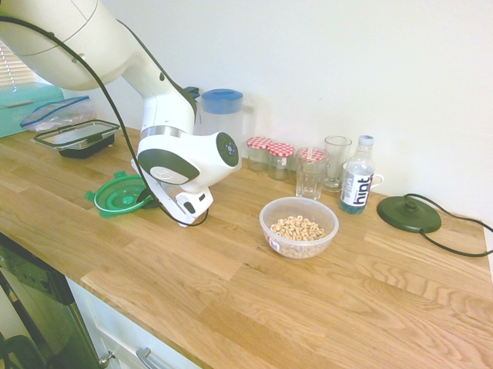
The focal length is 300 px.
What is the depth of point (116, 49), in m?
0.34
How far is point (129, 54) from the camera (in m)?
0.38
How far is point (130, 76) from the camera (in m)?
0.48
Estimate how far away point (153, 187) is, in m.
0.68
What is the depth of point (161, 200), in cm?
69.1
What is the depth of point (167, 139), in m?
0.50
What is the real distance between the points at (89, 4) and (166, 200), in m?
0.44
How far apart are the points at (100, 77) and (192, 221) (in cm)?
38.5
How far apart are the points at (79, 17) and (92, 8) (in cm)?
2.0
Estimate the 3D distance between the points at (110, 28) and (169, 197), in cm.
40.0
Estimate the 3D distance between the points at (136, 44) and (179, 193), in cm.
29.3
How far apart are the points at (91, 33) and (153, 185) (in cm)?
40.7
